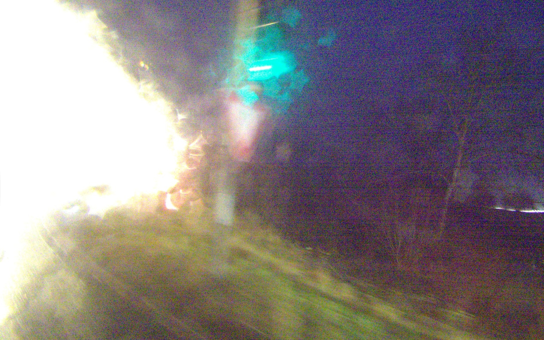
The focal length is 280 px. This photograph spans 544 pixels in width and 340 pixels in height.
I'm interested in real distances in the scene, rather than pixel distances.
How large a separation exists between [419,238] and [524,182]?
8201 mm

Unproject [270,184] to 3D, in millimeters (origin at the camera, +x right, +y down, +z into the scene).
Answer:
(-229, 483, 19985)

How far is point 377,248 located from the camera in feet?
64.1

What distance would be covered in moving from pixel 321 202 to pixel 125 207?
2102 centimetres

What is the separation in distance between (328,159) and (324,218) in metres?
11.8

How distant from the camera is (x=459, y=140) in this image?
67.8 feet

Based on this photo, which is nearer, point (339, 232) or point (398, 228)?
point (398, 228)

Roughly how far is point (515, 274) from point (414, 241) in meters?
8.97

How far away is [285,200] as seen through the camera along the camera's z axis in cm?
2217

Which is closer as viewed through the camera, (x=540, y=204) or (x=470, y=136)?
(x=540, y=204)

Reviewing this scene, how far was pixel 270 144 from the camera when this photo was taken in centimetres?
343

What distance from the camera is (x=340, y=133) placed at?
36.8 meters

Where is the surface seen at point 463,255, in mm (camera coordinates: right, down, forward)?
(14287, 5606, 21014)

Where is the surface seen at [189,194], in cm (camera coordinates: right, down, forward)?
(-370, 70, 1228)

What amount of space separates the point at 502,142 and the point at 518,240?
51669 millimetres

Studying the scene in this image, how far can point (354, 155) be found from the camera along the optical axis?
115 ft

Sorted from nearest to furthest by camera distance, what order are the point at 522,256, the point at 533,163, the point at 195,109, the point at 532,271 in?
1. the point at 195,109
2. the point at 533,163
3. the point at 532,271
4. the point at 522,256

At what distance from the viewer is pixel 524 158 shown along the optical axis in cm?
1924

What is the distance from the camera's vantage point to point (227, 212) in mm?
9034

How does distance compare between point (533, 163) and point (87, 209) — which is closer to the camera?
point (87, 209)

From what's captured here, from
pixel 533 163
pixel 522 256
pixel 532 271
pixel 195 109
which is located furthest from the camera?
pixel 522 256

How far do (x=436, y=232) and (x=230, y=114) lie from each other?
23611 mm

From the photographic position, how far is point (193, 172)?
64.2 ft
